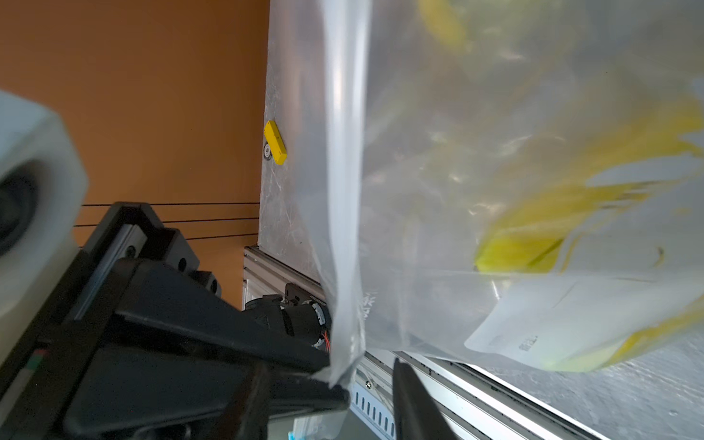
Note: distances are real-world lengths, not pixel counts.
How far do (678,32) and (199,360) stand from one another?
0.343 m

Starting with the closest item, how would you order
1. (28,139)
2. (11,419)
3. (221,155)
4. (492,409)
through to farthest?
(28,139) → (11,419) → (492,409) → (221,155)

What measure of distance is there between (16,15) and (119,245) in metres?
0.647

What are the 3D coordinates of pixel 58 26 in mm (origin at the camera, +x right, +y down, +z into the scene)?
(-505, -310, 498)

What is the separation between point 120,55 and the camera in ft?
1.826

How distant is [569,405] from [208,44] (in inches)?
30.91

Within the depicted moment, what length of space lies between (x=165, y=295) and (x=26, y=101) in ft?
0.231

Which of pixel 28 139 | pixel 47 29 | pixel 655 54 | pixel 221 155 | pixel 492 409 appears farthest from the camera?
pixel 221 155

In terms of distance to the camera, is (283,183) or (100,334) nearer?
(100,334)

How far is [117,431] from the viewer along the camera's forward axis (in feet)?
0.316

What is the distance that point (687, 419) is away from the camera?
0.800ft

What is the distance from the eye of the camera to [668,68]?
0.235m

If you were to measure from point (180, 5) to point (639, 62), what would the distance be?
2.401ft

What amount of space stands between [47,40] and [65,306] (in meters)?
0.649

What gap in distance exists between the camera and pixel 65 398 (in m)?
0.088

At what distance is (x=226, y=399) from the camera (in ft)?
0.336

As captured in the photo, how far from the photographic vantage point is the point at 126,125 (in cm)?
58.0

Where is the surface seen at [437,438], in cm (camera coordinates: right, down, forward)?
(1.7, 4.1, 7.0)

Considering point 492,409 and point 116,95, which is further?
point 116,95

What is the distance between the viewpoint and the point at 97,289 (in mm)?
114

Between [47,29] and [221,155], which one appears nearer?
[47,29]

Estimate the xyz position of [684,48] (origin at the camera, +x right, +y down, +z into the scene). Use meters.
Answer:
(0.226, -0.110, 0.229)

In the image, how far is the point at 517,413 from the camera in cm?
32.8
